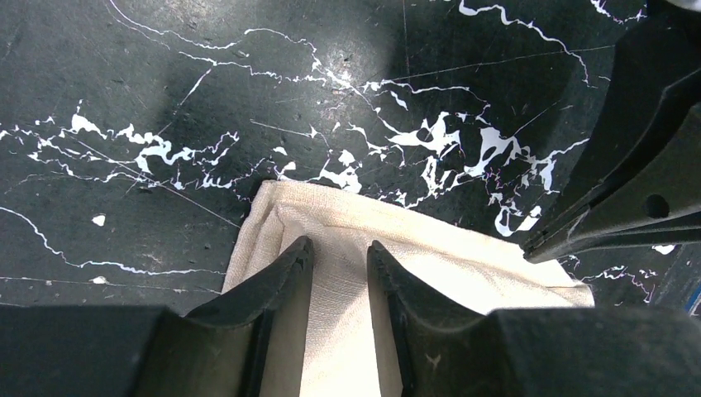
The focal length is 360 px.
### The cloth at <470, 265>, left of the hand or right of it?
right

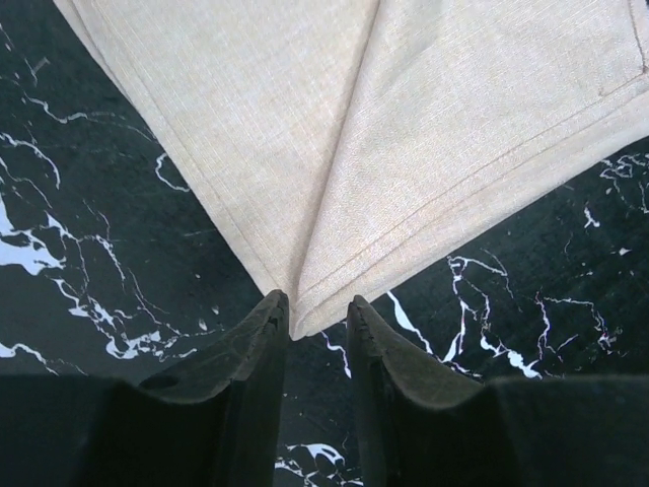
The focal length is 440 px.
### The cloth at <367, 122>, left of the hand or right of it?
right

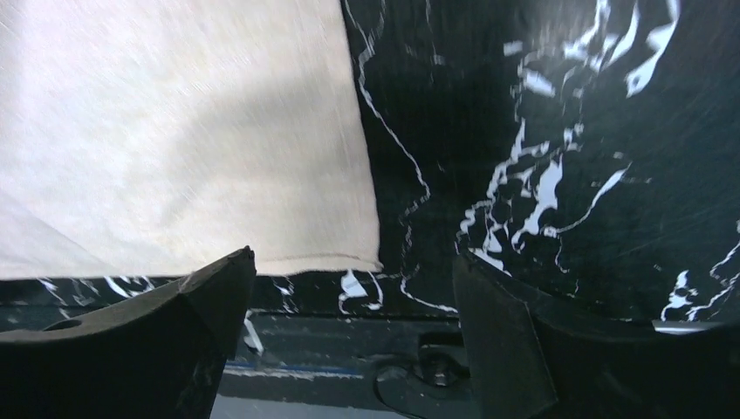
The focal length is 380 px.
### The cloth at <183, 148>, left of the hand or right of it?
left

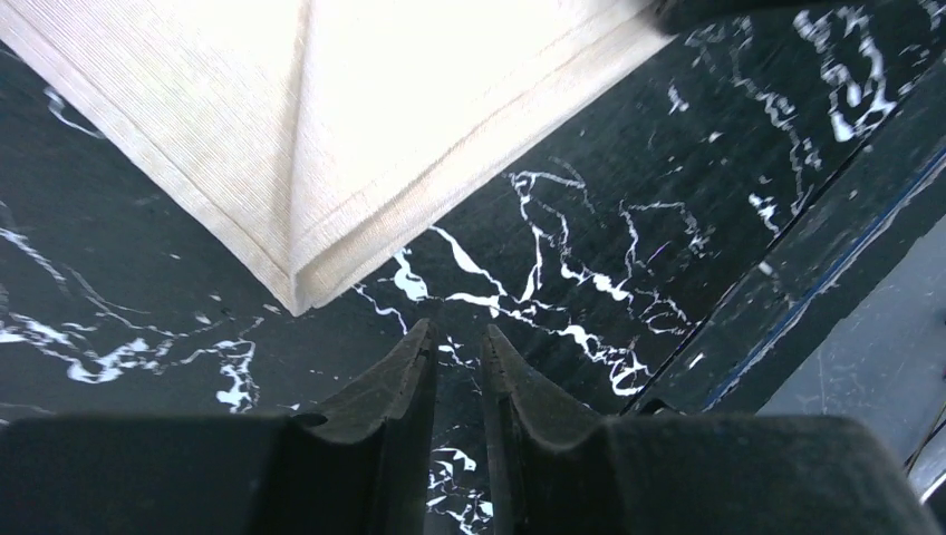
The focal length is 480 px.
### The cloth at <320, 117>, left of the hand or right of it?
left

